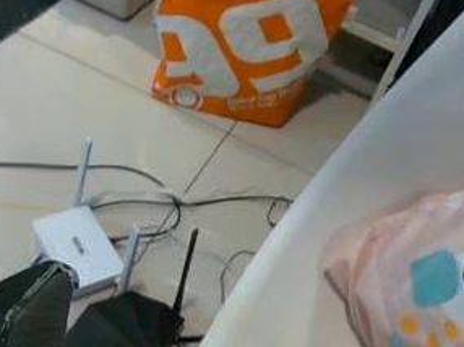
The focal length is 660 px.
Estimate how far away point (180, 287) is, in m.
1.067
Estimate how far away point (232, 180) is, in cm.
127.0
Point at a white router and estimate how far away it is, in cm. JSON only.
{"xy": [68, 237], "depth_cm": 106.0}
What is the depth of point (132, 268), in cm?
102.7
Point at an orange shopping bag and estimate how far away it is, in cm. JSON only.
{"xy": [252, 10], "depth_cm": 121.5}
